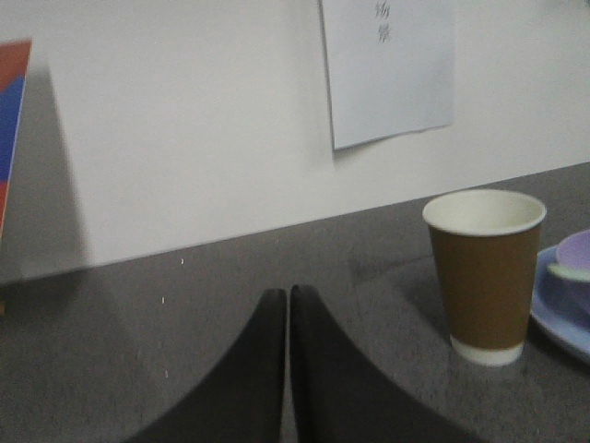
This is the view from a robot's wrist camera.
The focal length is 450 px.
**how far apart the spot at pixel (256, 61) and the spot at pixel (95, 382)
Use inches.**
17.3 inches

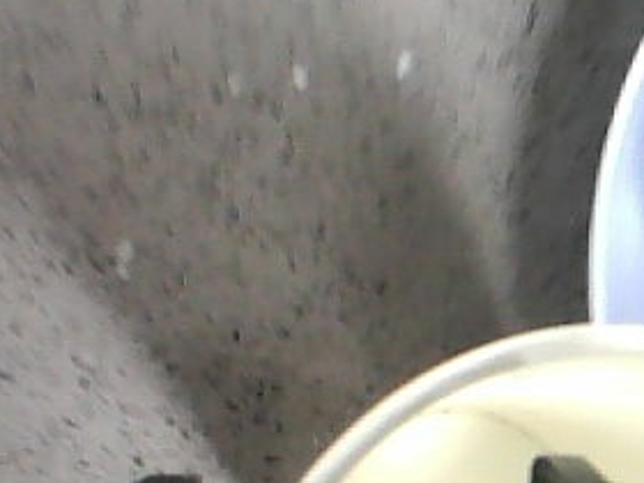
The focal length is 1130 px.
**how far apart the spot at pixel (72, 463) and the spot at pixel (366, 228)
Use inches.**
3.1 inches

